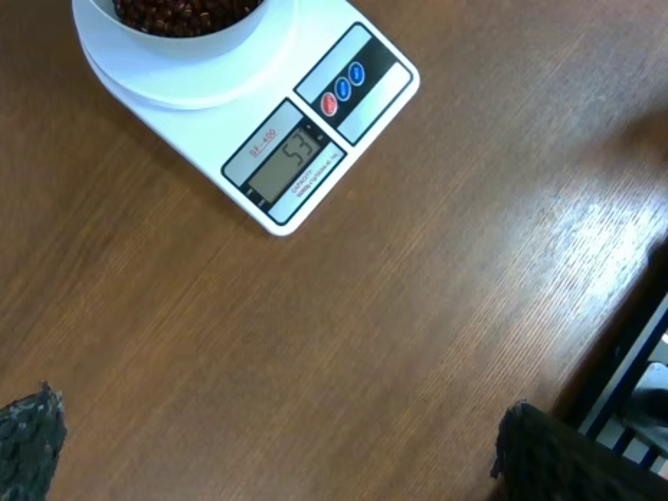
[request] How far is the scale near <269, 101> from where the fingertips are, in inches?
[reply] About 10 in
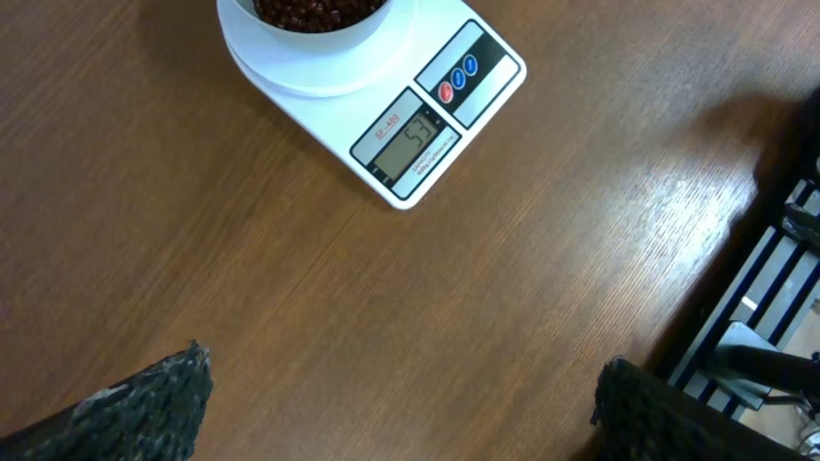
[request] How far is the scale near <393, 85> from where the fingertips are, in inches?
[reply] About 10 in
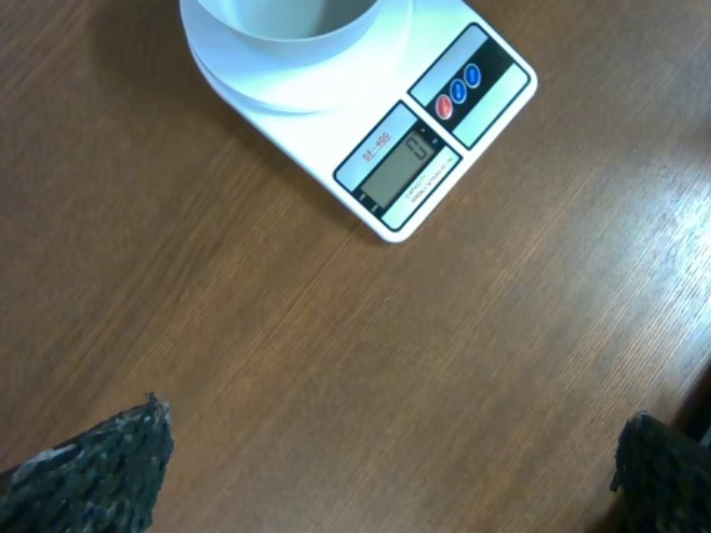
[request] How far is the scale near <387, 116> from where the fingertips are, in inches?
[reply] About 10 in
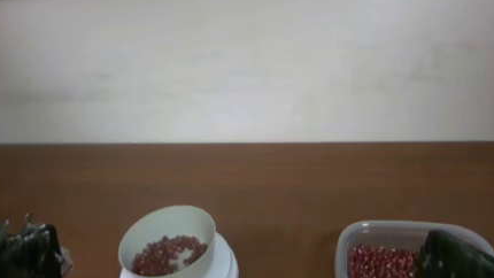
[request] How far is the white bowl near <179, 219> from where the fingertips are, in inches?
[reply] About 17 in
